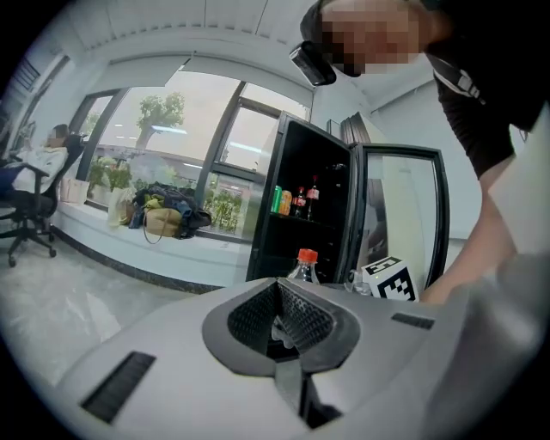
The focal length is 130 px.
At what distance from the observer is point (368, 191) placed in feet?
1.459

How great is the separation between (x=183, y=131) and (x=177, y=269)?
4.094 feet

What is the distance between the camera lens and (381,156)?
421mm

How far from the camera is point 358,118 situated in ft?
2.799

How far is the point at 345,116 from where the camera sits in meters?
1.215

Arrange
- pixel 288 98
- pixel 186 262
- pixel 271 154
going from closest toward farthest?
pixel 271 154 < pixel 186 262 < pixel 288 98

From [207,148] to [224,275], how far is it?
1114 millimetres

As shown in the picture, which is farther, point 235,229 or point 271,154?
point 235,229

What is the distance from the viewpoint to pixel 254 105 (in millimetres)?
1142

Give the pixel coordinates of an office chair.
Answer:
[26,214]

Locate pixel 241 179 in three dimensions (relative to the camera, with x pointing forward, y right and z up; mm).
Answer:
(1176, -325, 360)

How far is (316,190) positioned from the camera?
57.9 cm

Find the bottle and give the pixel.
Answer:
[302,265]

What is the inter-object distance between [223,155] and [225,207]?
0.502m

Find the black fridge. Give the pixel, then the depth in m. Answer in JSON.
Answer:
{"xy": [313, 207], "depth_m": 0.585}

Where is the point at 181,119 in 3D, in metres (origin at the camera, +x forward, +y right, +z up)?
(0.947, -0.940, 0.979)

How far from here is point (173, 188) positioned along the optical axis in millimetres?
970

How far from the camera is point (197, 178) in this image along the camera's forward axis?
1.028 meters

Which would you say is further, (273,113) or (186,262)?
(273,113)

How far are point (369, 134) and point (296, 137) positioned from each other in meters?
0.801
